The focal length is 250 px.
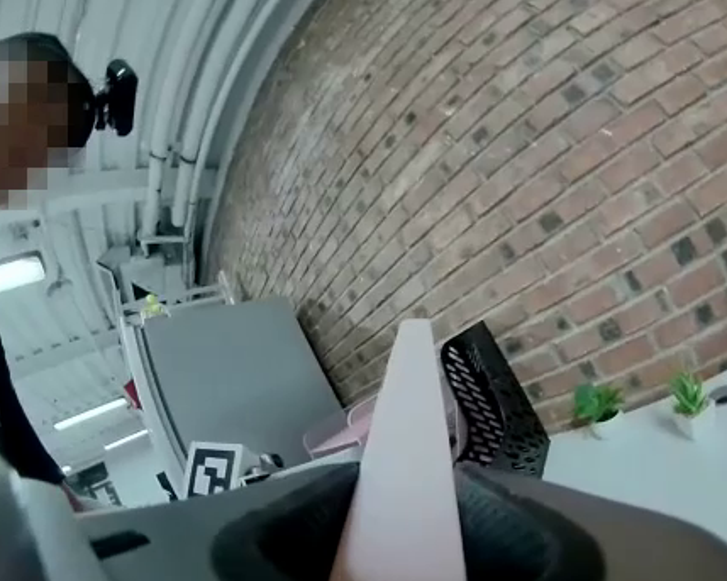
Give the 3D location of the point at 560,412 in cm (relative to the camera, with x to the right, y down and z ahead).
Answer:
(41.0, 24.5, 39.6)

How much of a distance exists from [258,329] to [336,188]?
0.51m

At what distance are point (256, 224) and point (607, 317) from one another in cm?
135.6

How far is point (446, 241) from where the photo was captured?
565mm

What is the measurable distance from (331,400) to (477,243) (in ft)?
2.15

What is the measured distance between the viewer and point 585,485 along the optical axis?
21.8 cm

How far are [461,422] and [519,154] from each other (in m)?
0.53

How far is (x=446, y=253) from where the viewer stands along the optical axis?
1.863 feet

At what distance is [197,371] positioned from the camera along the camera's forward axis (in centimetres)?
63.3

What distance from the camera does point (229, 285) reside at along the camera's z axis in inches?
55.34

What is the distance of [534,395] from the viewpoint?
43.8 cm

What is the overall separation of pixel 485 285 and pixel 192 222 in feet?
6.14

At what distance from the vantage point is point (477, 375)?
497 mm

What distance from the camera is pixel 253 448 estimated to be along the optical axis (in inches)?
23.16

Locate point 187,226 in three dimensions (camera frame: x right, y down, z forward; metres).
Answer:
(-1.181, -0.462, 1.609)

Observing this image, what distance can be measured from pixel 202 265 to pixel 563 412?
8.471ft

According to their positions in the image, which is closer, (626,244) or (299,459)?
(626,244)

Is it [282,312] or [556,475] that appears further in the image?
[282,312]

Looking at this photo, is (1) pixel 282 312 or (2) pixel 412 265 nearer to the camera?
(2) pixel 412 265

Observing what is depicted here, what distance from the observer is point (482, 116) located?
47.2 centimetres

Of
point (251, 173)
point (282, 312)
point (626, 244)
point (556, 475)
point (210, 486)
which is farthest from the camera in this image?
point (251, 173)

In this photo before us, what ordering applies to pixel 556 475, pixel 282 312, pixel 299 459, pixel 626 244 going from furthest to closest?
1. pixel 282 312
2. pixel 299 459
3. pixel 626 244
4. pixel 556 475

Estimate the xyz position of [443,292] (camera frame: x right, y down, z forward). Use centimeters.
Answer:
(18.6, 0.1, 58.3)
